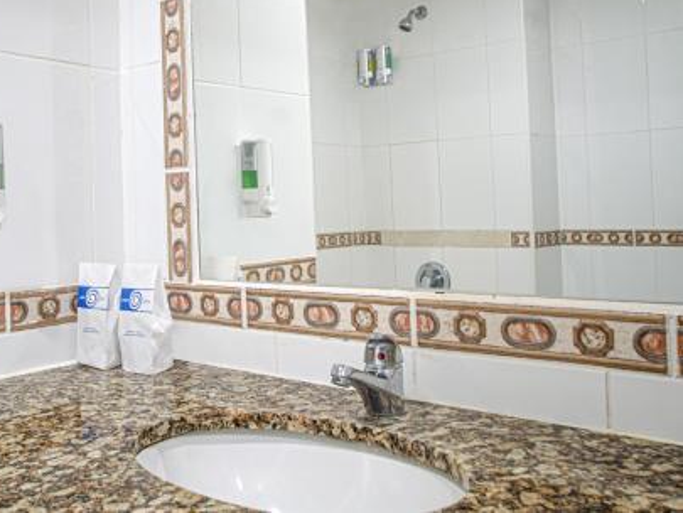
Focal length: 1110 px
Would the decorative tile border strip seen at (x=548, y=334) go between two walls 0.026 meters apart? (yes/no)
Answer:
no
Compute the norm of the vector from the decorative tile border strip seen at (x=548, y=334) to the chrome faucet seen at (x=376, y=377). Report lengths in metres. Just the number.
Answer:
0.23
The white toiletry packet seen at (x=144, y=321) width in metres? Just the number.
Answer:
0.09
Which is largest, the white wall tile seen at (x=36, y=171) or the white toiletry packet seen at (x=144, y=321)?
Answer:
white wall tile
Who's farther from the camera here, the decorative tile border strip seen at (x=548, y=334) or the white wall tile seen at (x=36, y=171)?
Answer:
white wall tile
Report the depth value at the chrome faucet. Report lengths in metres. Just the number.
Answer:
1.45
